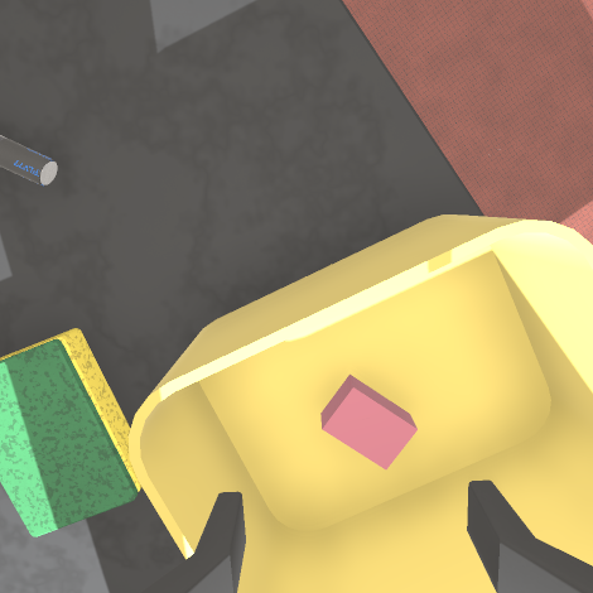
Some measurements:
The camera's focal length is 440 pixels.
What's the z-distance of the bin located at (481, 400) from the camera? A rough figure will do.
~248 mm
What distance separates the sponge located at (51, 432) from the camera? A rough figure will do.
~230 mm
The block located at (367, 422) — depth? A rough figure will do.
~232 mm
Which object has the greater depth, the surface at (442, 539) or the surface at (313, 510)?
the surface at (313, 510)
